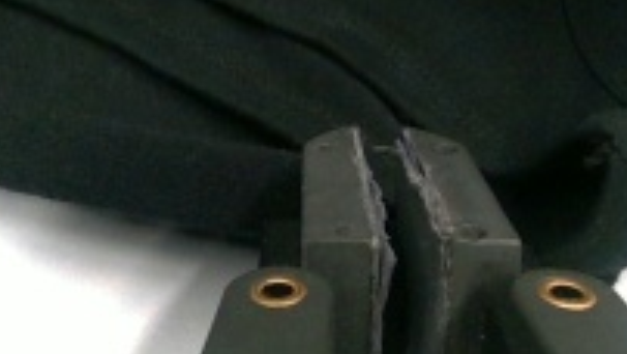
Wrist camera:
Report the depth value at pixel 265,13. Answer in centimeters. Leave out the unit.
16.1

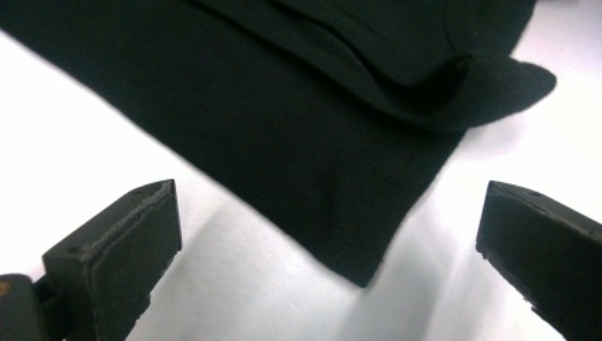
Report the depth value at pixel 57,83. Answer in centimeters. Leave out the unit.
12.8

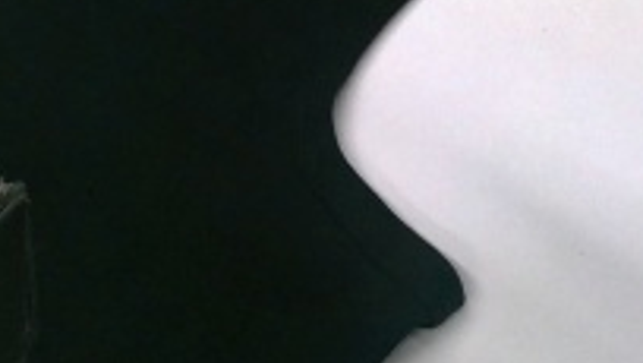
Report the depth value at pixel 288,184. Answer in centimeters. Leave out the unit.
24.6

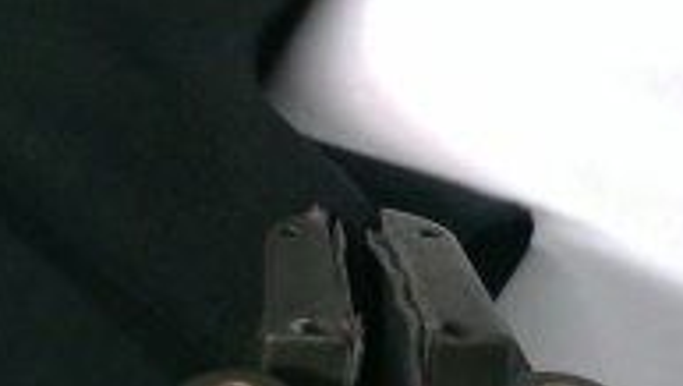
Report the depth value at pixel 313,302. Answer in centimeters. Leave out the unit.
8.3

